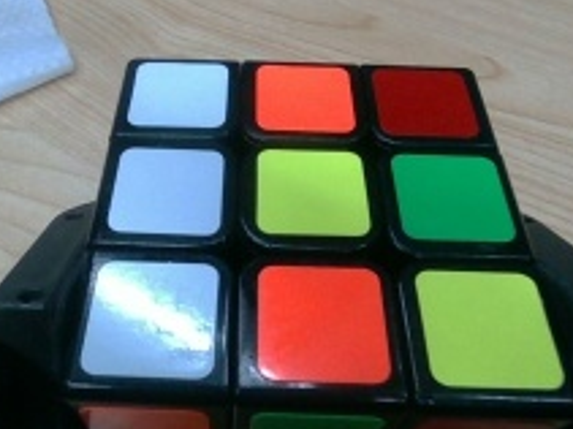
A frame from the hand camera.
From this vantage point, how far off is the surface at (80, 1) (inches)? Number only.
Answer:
7.6
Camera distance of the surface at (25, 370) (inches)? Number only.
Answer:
2.5
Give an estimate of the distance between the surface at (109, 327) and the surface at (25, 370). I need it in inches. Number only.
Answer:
0.5
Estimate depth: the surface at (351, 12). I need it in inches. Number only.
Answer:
7.7
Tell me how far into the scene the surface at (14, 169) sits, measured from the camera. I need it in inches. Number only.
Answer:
6.0
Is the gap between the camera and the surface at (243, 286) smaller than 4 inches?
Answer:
Yes
